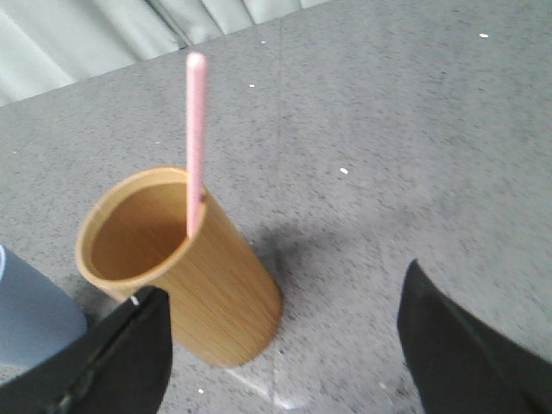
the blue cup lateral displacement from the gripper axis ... Left by 17.7 centimetres
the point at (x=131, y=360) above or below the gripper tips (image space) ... Below
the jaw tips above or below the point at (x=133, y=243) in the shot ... Below
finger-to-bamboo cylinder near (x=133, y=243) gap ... 18.8 centimetres
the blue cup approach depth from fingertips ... 16.8 centimetres
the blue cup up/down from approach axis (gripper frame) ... Down by 12.7 centimetres
